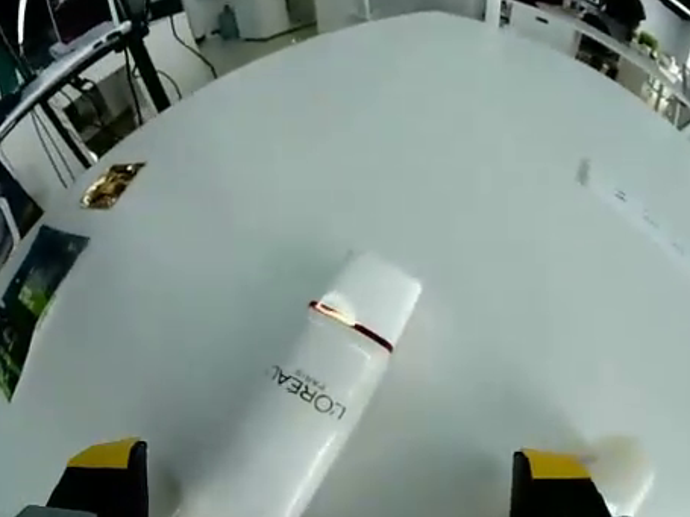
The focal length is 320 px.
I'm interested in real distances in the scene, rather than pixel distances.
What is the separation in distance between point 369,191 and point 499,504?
0.19 m

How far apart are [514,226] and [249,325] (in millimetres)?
171

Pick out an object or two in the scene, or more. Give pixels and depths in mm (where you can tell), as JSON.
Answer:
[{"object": "green leaflet", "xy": [26, 311]}, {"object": "small gold packet", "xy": [109, 184], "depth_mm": 250}, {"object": "white table", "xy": [504, 152], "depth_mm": 235}]

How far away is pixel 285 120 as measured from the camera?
0.27 metres

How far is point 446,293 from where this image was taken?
0.16m

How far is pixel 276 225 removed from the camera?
0.638ft

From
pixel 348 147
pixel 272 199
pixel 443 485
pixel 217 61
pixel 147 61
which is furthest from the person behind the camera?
pixel 217 61

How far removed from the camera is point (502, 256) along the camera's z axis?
0.570ft

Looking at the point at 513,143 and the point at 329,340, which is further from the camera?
the point at 513,143

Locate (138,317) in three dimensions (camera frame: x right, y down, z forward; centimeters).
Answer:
(-12.4, 3.2, 16.2)

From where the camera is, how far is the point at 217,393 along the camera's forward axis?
0.14 metres

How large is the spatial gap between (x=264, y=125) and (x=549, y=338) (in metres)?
0.28

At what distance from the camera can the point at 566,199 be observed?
0.20 meters

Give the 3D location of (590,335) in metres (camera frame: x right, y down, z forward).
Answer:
(0.143, 0.038, 0.141)

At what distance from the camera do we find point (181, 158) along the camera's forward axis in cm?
25.4

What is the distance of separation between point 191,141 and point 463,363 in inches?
11.43

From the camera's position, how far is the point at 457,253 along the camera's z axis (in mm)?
176

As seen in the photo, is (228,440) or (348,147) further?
(348,147)
